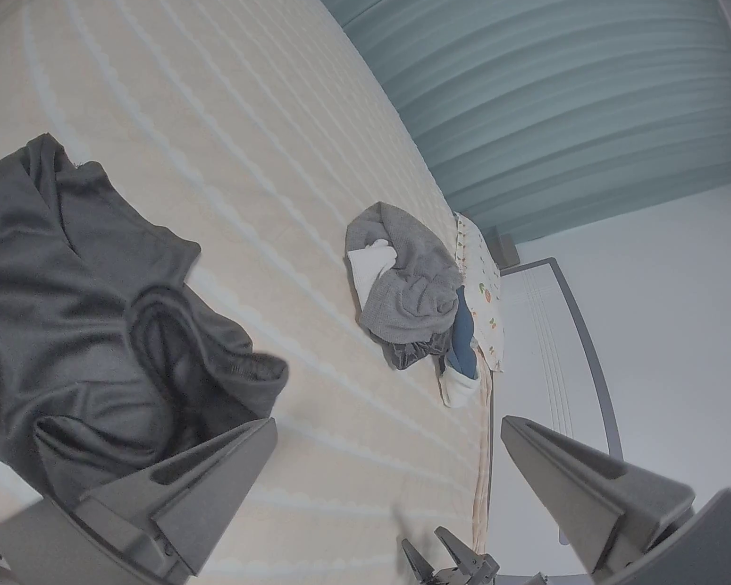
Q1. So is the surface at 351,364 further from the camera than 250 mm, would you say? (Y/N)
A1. Y

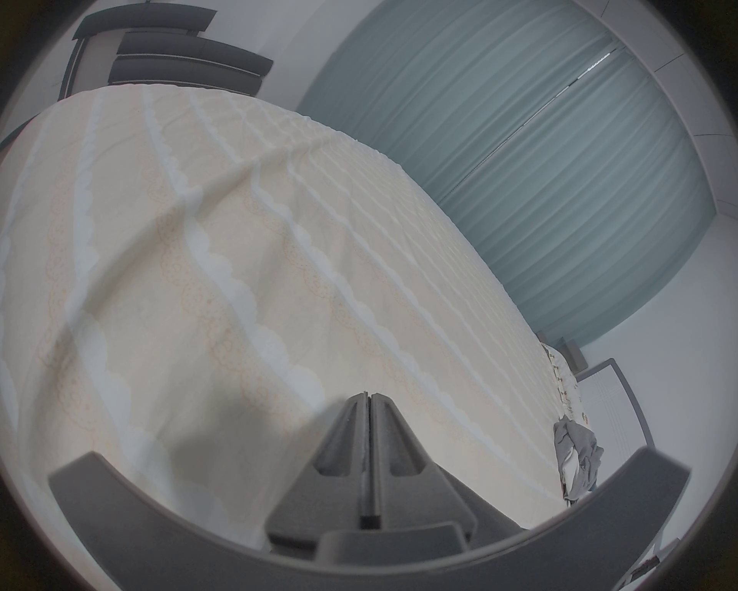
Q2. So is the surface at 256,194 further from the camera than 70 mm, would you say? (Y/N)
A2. Y

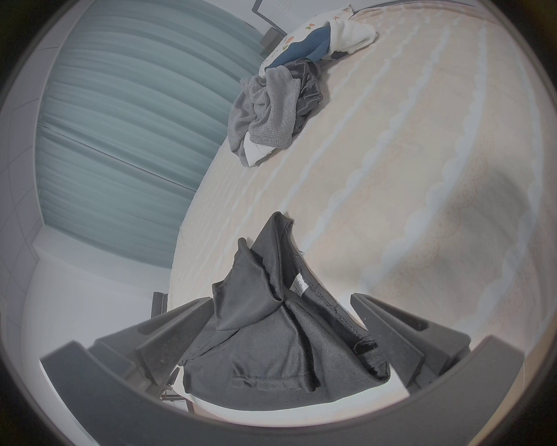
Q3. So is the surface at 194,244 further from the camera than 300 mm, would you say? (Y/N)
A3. Y

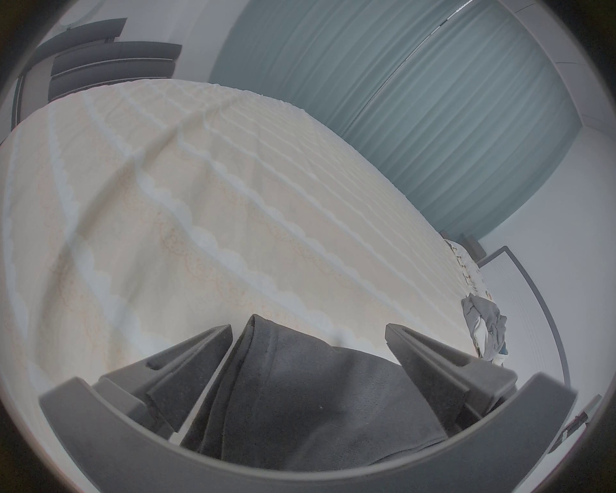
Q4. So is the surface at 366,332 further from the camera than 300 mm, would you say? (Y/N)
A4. N

